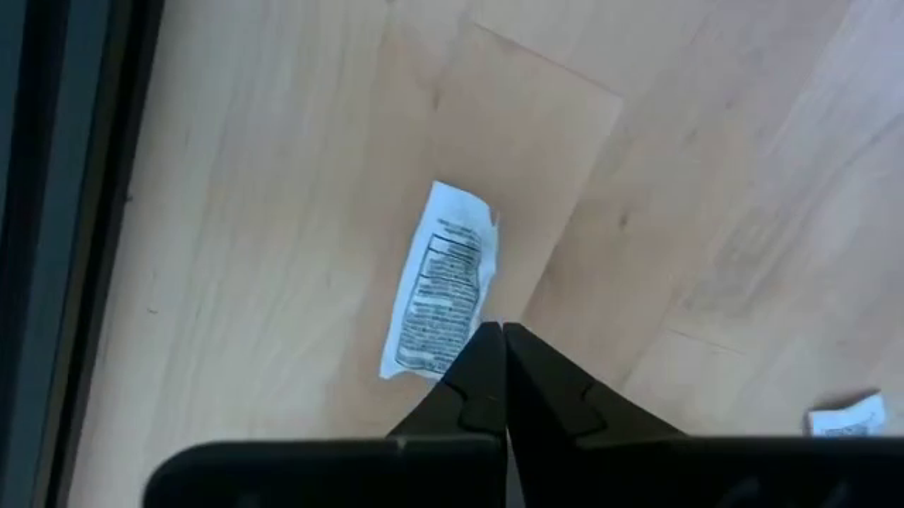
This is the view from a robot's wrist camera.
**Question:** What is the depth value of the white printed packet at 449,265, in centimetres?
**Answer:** Its depth is about 12.6 cm.

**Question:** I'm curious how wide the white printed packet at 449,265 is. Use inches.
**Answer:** Approximately 1.0 in.

